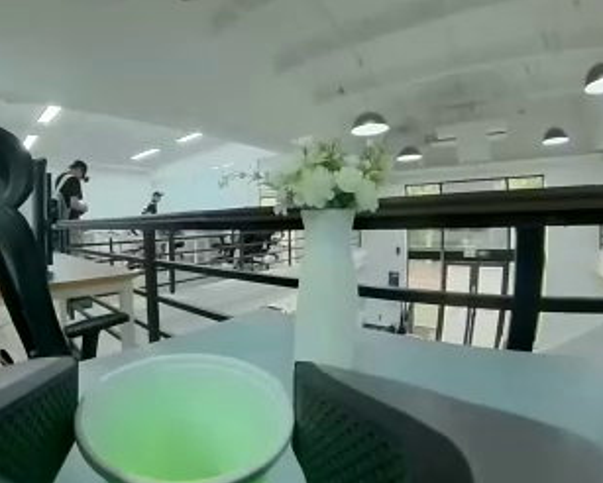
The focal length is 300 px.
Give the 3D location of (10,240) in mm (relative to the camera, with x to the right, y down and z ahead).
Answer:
(-362, 5, 258)

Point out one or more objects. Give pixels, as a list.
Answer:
- green cup (181,460)

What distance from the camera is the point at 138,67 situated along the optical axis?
2.568 m

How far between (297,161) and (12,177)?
436 mm

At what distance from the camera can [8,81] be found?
144.4 cm

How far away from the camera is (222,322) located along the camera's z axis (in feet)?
2.068

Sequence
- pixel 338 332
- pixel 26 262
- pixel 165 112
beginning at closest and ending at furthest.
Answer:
pixel 26 262, pixel 338 332, pixel 165 112

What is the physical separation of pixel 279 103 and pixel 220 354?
501.5 cm

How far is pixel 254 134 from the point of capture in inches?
178.99

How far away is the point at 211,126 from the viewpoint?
3760 mm

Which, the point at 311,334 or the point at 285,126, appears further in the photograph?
the point at 285,126

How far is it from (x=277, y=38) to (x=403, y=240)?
17.407 feet

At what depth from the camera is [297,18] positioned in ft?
10.802

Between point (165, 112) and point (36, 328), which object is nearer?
point (36, 328)

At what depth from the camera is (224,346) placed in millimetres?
517

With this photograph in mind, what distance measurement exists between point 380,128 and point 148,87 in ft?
9.474

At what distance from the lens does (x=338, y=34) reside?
3698 mm

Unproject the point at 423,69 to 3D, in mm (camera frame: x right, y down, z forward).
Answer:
(2033, -2554, 4385)
